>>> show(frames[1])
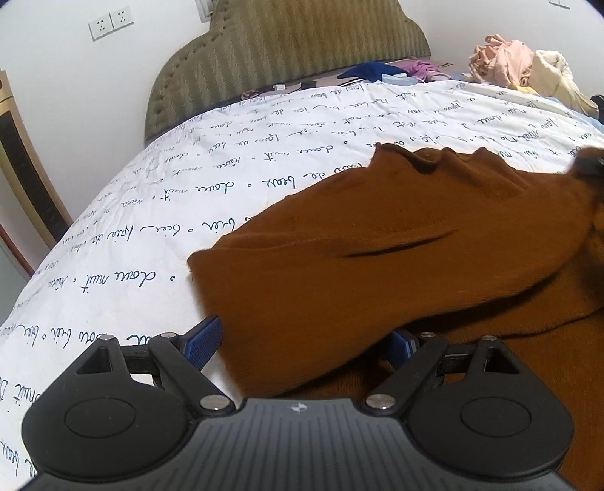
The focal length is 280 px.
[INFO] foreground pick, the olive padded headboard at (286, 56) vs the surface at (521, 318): The surface at (521, 318).
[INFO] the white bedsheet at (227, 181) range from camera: 32 cm.
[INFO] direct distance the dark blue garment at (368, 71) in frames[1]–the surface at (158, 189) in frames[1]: 97 cm.
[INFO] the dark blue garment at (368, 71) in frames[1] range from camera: 93 cm.
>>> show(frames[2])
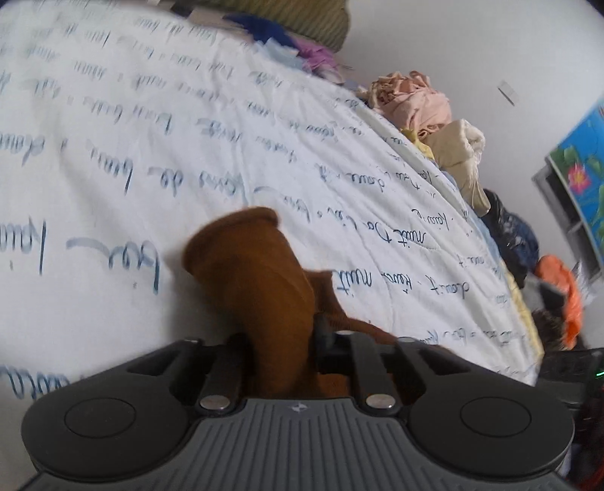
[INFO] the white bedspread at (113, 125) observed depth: 15 cm.
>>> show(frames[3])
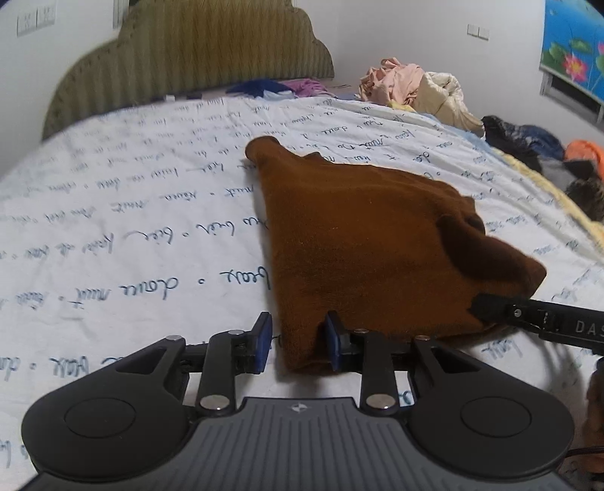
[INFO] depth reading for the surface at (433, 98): 79 cm.
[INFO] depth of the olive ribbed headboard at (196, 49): 103 cm.
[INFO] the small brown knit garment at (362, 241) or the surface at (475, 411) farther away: The small brown knit garment at (362, 241).
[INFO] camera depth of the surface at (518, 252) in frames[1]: 16 cm.
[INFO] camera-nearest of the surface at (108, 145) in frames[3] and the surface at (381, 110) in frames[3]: The surface at (108, 145) in frames[3].
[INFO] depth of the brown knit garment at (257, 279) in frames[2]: 11 cm.
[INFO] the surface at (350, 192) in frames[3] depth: 24 cm.
